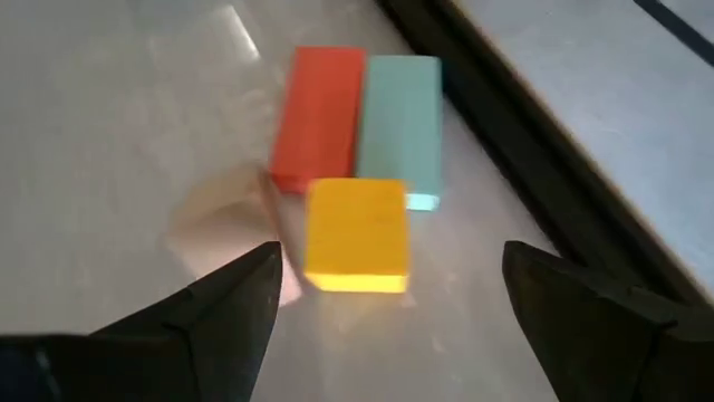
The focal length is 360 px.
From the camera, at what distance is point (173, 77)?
0.171m

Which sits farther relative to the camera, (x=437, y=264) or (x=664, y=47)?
(x=664, y=47)

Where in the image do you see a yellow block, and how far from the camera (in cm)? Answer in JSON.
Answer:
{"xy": [356, 233], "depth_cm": 10.3}

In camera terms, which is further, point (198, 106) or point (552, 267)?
point (198, 106)

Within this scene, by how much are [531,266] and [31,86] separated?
0.761 feet

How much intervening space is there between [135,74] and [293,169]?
4.23 inches

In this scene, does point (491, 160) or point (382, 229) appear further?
point (491, 160)

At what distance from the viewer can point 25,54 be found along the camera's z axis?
0.185 meters

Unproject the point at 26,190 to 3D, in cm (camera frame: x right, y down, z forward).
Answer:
(-14.1, -0.5, 15.4)

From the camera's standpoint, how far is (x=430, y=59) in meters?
0.144

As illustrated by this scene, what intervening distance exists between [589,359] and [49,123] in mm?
222

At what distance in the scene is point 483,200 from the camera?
0.136m

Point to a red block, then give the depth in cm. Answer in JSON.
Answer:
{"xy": [320, 117], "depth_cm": 13.7}

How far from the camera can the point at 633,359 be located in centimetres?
6.3

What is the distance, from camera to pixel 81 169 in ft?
0.512

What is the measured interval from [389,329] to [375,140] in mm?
66

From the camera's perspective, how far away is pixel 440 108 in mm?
151

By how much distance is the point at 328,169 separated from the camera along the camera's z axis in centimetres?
12.9

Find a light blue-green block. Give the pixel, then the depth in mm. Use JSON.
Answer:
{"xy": [403, 127], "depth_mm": 132}

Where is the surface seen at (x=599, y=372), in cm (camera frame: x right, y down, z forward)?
(4.8, 3.3, 7.0)
